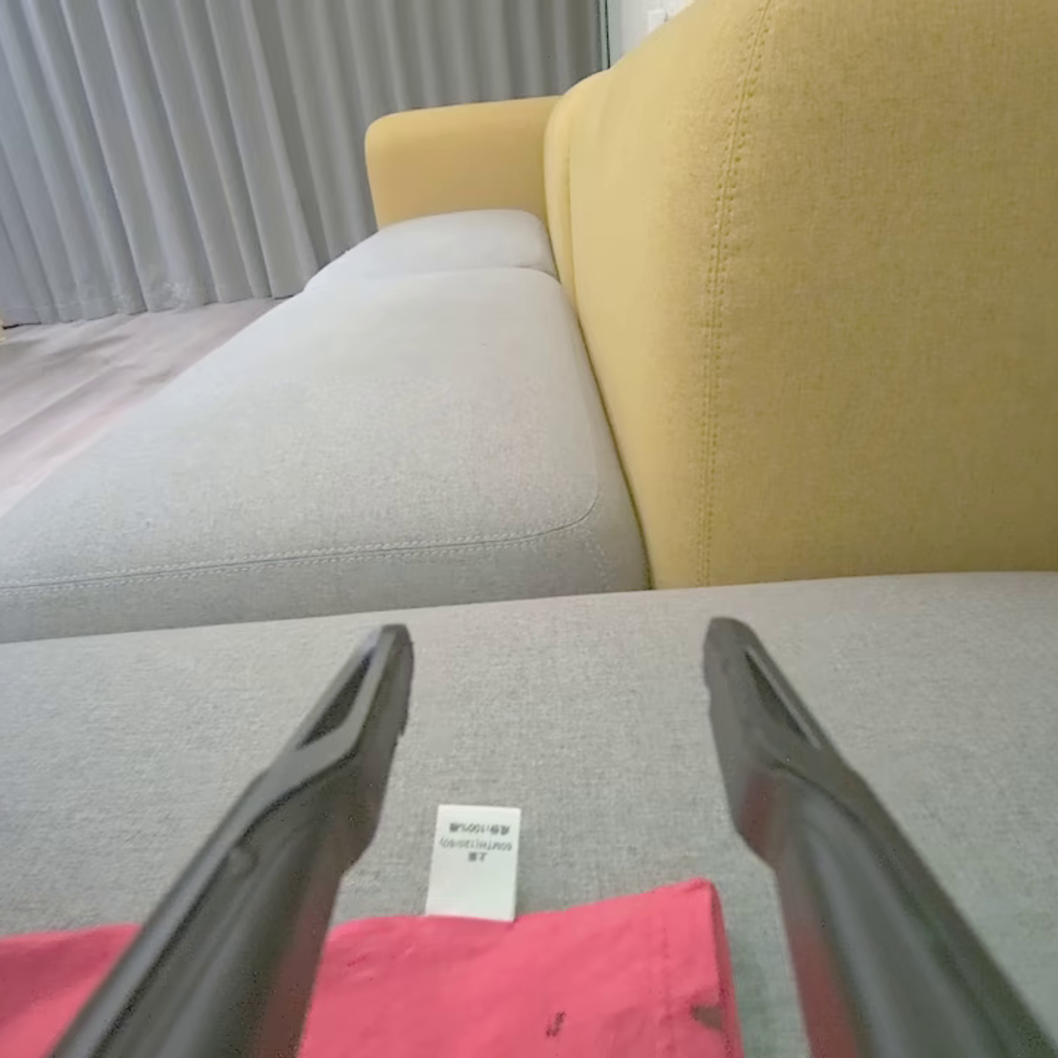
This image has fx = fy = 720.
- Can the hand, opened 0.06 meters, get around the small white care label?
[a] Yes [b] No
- [a] Yes
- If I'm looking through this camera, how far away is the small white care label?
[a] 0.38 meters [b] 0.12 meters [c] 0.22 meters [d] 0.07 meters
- [c] 0.22 meters
